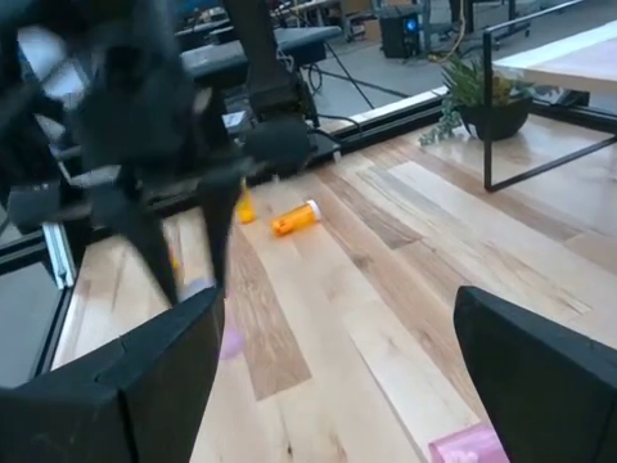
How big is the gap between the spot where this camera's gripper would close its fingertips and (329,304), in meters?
0.29

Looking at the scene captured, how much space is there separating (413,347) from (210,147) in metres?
0.22

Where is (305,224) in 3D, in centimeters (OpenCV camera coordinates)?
(-0.4, -0.9, 52.9)

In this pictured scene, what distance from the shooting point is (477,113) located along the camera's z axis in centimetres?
59.8

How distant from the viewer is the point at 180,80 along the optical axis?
8.70 inches

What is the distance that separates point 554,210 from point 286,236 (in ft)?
0.99

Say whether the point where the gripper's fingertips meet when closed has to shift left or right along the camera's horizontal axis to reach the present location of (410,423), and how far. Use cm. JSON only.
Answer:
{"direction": "right", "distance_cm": 5.9}

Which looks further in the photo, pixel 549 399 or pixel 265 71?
pixel 265 71

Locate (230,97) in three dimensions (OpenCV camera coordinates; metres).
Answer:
(-0.183, -0.316, 0.975)

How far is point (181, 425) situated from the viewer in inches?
3.06

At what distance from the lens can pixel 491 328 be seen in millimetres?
88

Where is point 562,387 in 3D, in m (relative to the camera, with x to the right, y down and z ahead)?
(0.042, 0.026, 0.068)

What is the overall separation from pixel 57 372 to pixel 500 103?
0.63 metres

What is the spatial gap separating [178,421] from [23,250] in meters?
0.70

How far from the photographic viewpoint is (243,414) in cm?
31.0

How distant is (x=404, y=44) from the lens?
4.41 m

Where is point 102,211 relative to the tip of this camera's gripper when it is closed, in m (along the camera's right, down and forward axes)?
(-0.129, -0.031, 0.130)

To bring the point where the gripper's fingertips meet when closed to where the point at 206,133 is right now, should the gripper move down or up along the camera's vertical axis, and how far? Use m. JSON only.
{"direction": "up", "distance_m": 0.078}

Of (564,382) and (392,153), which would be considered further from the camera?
(392,153)

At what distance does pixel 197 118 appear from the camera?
23.4 centimetres

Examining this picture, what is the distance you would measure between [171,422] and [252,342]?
309 millimetres

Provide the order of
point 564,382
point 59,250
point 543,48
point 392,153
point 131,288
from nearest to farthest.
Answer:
point 564,382
point 543,48
point 131,288
point 59,250
point 392,153

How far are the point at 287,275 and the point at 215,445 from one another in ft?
0.64

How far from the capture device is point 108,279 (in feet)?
1.74

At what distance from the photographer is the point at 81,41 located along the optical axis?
21.7 centimetres

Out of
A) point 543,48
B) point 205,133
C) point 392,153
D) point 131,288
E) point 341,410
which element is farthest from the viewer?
point 392,153

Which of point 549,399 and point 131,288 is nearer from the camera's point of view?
point 549,399
